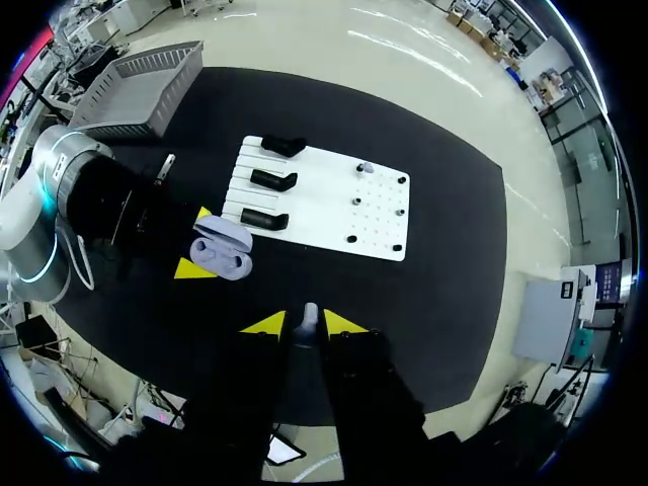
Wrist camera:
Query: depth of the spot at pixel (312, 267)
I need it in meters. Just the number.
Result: 0.315
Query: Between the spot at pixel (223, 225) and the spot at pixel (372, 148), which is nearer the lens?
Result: spot at pixel (223, 225)
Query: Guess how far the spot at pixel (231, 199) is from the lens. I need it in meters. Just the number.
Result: 0.301
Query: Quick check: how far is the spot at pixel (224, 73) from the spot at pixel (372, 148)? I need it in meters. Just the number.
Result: 0.359
